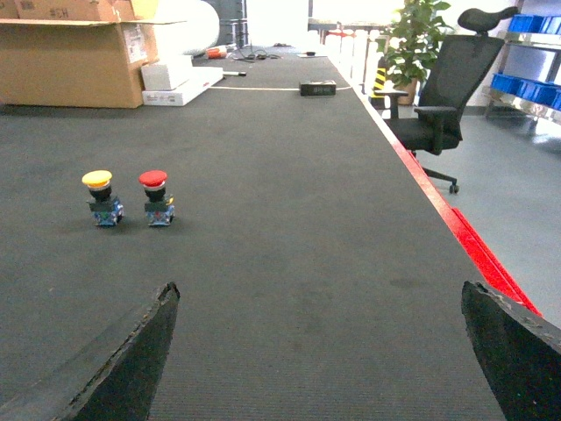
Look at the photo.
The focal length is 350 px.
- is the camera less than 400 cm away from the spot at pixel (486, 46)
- yes
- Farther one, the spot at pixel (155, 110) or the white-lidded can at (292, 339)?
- not visible
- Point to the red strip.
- (465, 238)
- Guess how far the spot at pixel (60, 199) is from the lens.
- 60.0 cm
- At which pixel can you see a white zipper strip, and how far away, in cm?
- not in this picture
